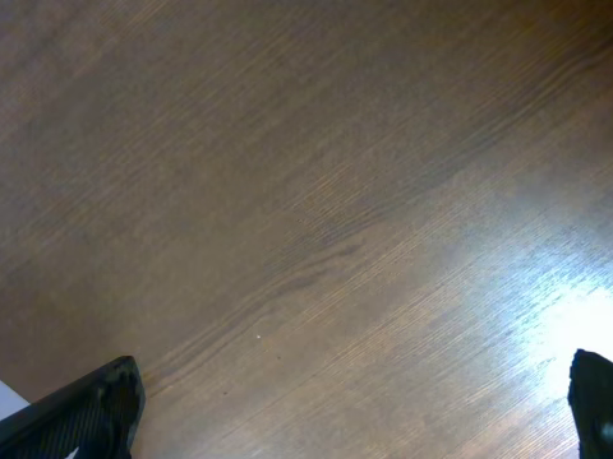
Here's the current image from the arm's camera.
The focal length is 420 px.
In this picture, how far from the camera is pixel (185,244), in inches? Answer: 15.5in
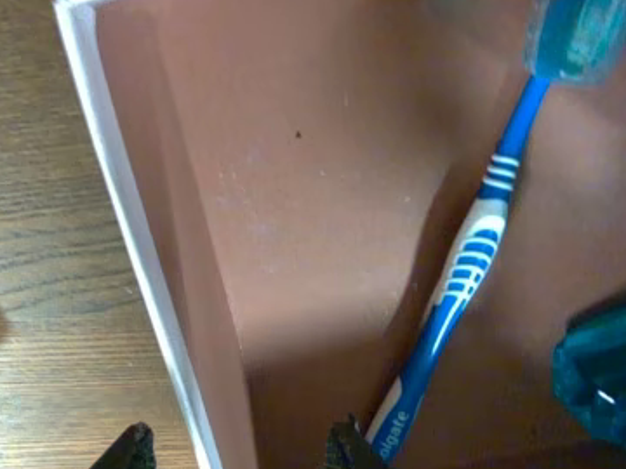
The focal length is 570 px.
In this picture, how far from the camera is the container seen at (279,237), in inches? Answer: 7.4in
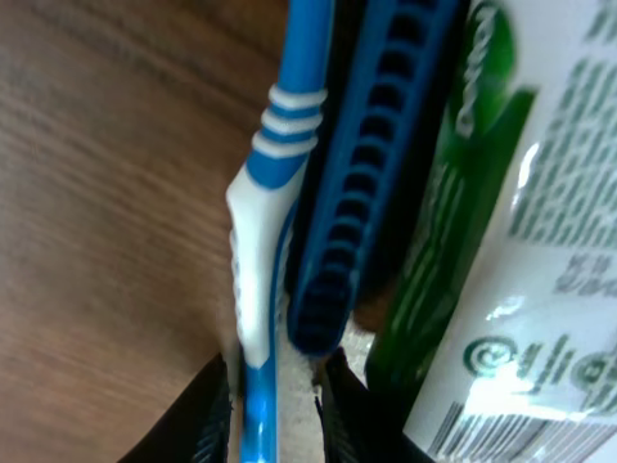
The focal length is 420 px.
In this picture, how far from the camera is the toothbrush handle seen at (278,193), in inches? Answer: 2.6in
